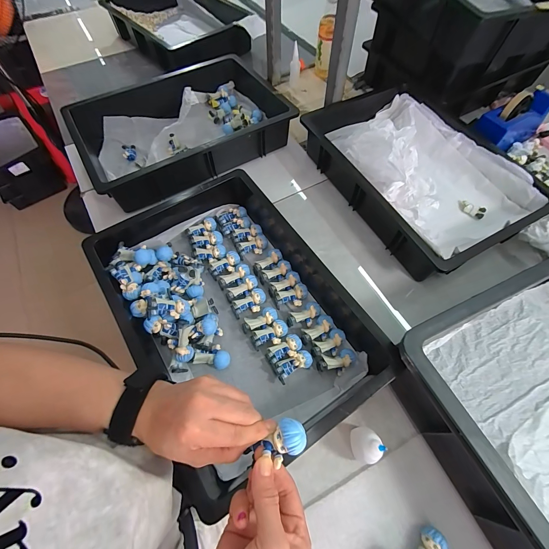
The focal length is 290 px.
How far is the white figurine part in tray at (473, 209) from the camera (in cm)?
61.0
